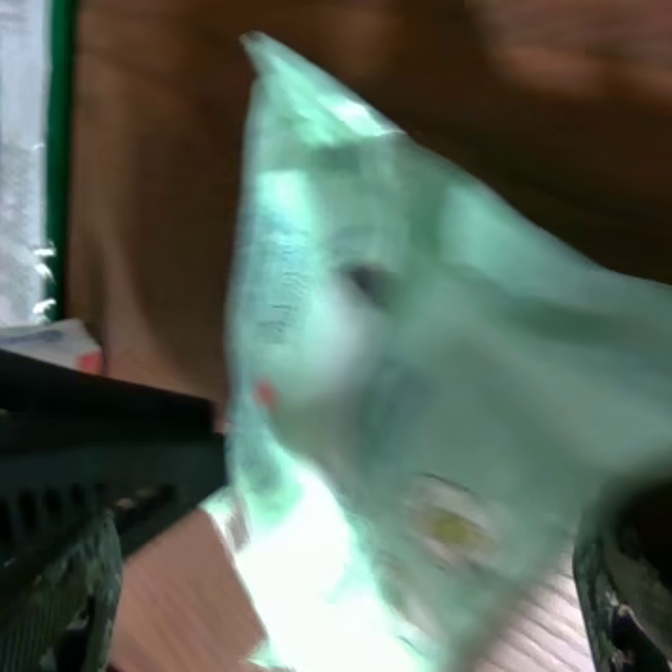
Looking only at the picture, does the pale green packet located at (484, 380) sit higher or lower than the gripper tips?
Higher.
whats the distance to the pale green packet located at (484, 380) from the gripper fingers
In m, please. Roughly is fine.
0.04 m.
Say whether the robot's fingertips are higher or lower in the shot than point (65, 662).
Higher.
